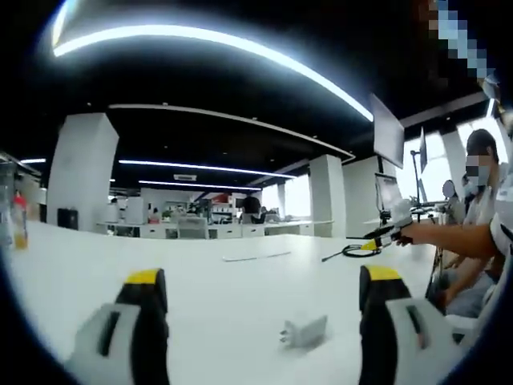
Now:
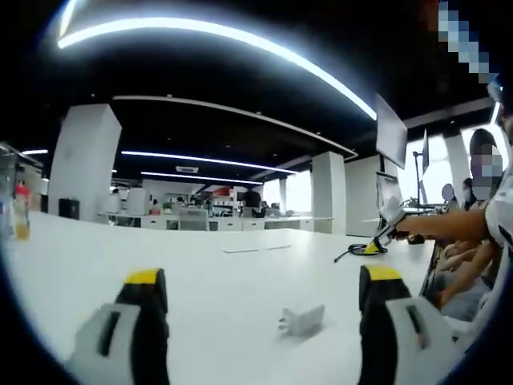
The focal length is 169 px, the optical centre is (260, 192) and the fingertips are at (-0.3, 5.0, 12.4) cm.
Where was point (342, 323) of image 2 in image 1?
[345, 332]
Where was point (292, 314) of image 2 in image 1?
[294, 326]
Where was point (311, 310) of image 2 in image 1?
[313, 321]
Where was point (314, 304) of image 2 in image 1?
[316, 315]
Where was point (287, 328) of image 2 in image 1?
[289, 340]
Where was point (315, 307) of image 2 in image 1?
[318, 319]
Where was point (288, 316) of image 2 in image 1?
[290, 329]
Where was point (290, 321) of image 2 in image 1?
[292, 333]
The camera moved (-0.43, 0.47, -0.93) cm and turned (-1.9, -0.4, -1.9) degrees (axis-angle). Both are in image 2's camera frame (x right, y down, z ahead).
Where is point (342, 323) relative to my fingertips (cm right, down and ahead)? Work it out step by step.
Match in image 1: (345, 332)
Lens distortion: too large to triangulate
Depth ≈ 15.9 cm
Right of the camera ≈ 11.3 cm
Down from the camera ≈ 18.1 cm
Offset = (right, down, depth) - fingertips = (11.3, 18.1, 15.9) - (-0.3, 5.0, 12.4) = (11.6, 13.1, 3.5) cm
Between the fingers? no
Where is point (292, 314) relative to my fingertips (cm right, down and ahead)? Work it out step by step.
Match in image 1: (294, 326)
Lens distortion: too large to triangulate
Depth ≈ 16.0 cm
Right of the camera ≈ 3.8 cm
Down from the camera ≈ 14.4 cm
Offset = (right, down, depth) - fingertips = (3.8, 14.4, 16.0) - (-0.3, 5.0, 12.4) = (4.1, 9.4, 3.6) cm
Between the fingers? no
